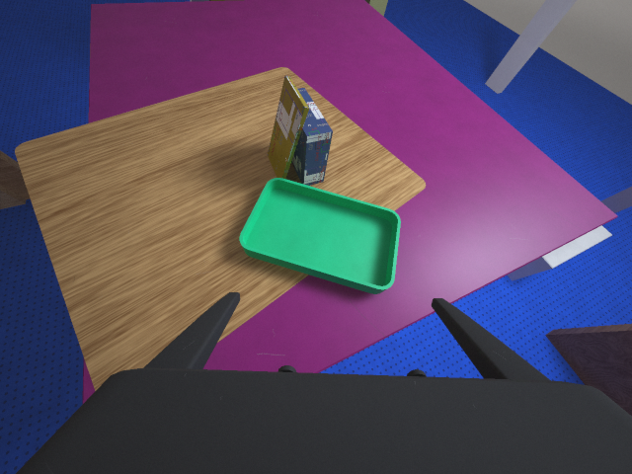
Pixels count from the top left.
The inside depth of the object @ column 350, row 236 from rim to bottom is 2.0 cm.
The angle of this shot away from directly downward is 28°.
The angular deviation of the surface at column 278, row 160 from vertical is 17°.
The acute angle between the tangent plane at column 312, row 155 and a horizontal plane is 90°.
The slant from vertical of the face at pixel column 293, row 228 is 90°.
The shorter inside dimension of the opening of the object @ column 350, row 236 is 11.1 cm.
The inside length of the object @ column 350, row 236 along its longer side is 18.6 cm.
